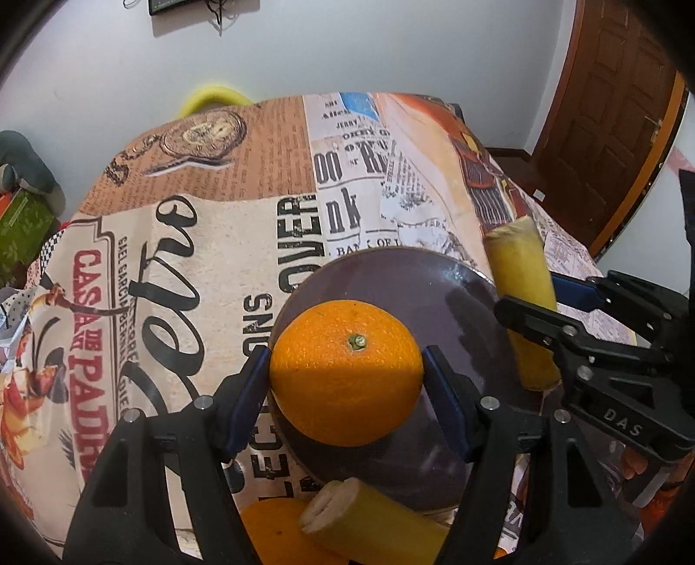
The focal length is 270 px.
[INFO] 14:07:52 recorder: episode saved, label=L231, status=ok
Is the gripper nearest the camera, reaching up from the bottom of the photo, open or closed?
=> Partly open, gripping an orange
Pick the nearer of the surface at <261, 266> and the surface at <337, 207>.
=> The surface at <261, 266>
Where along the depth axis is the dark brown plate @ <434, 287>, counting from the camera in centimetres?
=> About 20.1 cm
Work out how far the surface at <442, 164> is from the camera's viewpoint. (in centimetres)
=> About 28.9 cm
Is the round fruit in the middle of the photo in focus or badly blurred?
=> In focus
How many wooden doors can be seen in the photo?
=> One
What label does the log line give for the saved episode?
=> The log line gives the label L231.
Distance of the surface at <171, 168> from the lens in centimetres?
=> About 25.2 cm
